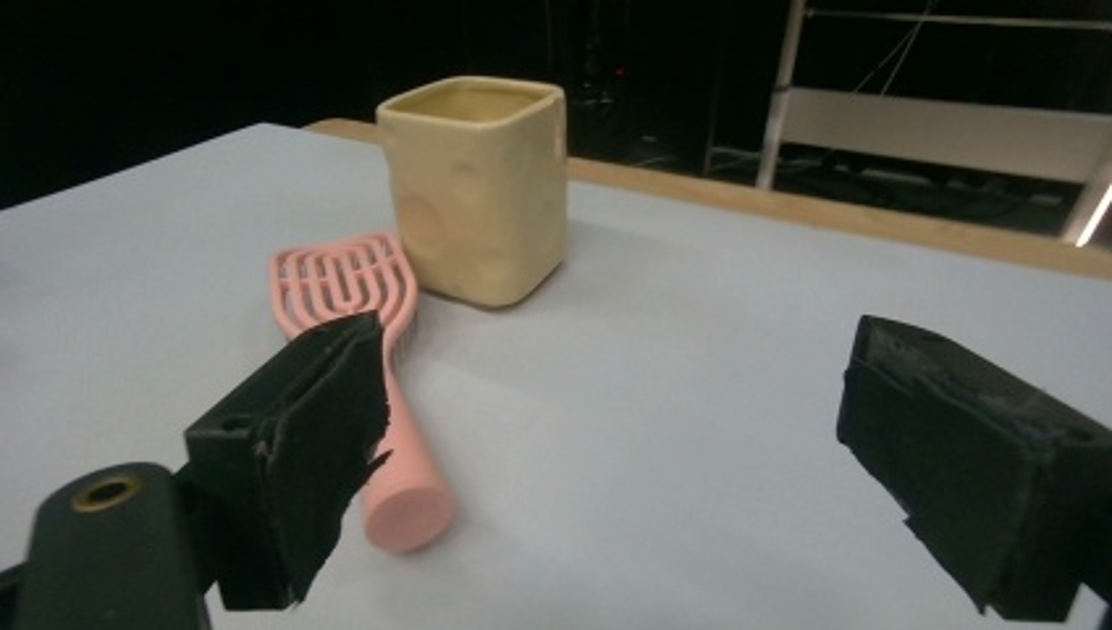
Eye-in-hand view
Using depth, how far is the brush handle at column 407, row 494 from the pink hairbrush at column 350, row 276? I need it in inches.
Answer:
6.2 in.
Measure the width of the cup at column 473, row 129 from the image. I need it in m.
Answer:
0.097 m.
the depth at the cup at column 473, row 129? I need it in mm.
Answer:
268 mm.
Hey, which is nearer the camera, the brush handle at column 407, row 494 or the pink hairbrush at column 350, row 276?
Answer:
The brush handle.
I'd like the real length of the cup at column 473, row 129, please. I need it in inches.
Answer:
5.4 in.
